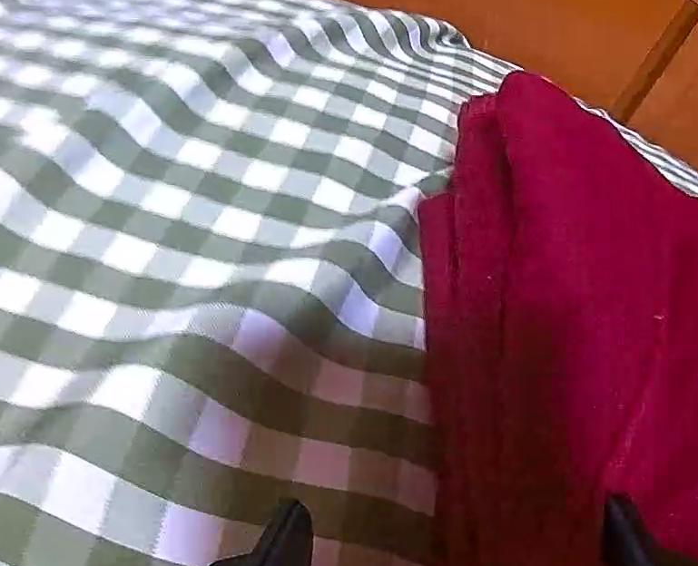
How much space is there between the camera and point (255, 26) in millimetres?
294

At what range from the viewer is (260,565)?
0.08 meters

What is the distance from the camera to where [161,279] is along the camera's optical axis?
0.561ft

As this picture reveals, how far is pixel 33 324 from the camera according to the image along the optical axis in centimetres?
14.6

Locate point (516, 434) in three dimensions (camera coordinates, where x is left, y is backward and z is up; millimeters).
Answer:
(-40, -127, -36)

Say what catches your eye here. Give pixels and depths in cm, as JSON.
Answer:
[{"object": "green-and-white checked cloth", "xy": [43, 273], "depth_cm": 15.9}]

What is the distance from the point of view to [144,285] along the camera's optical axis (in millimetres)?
168

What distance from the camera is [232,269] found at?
0.592ft

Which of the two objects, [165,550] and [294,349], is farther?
[294,349]

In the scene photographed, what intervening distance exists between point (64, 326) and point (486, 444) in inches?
4.83

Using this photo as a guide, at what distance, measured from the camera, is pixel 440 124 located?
272 millimetres

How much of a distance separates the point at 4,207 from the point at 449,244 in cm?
16.1

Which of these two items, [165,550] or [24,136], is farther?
[24,136]

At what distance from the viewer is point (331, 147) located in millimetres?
237

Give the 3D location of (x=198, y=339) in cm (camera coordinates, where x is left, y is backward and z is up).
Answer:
(4.1, -14.7, -1.4)

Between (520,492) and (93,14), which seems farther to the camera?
(93,14)

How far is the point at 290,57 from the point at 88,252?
0.15 metres

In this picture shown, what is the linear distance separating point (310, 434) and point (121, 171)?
123 millimetres
